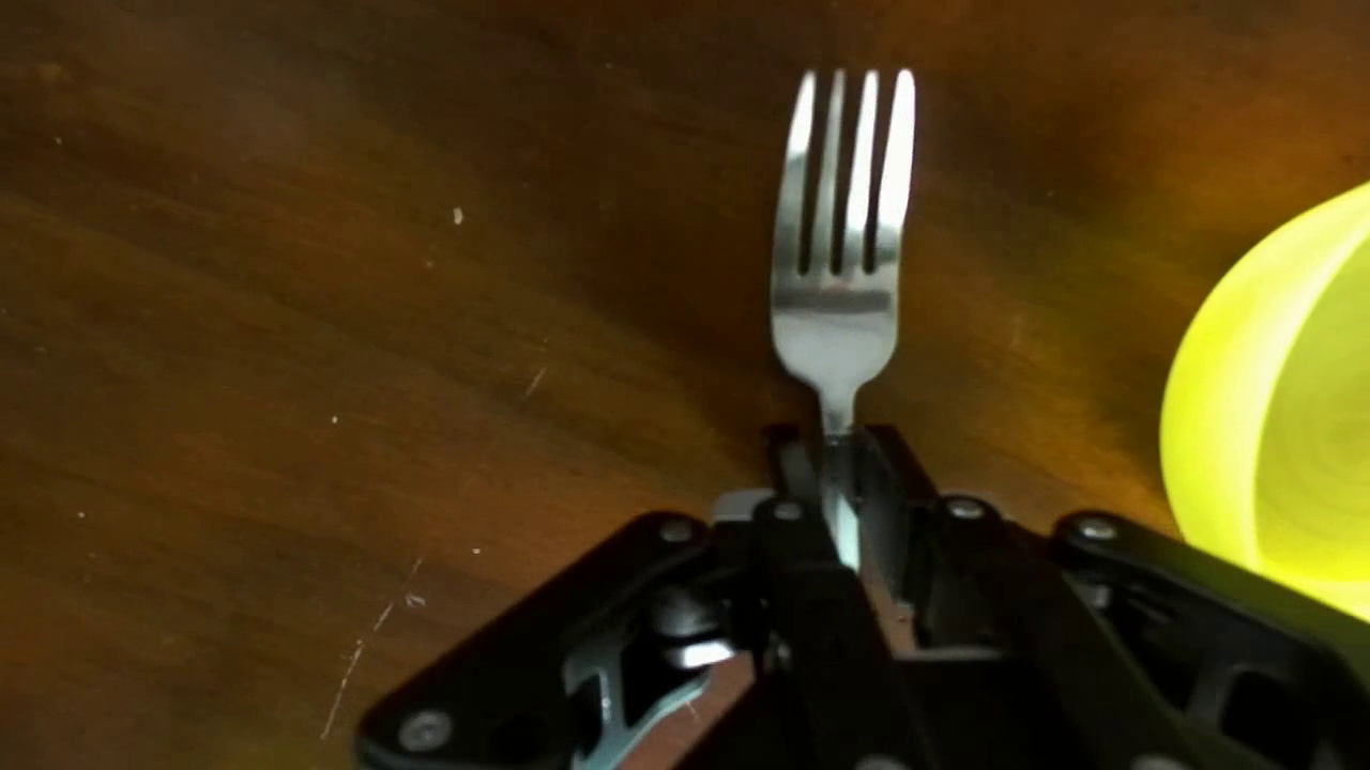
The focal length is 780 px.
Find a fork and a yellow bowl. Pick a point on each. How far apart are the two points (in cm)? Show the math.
Fork: at (835, 290), depth ≈ 16.9 cm
Yellow bowl: at (1267, 388), depth ≈ 12.9 cm
Difference in the image plane ≈ 6.7 cm
Depth difference = 16.9 - 12.9 = 4.0 cm
Total distance = √(difference in the image plane² + depth difference²) = √(6.7² + 4.0²) = 7.8 cm
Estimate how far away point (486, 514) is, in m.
0.181
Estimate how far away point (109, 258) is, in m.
0.173
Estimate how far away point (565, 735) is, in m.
0.085
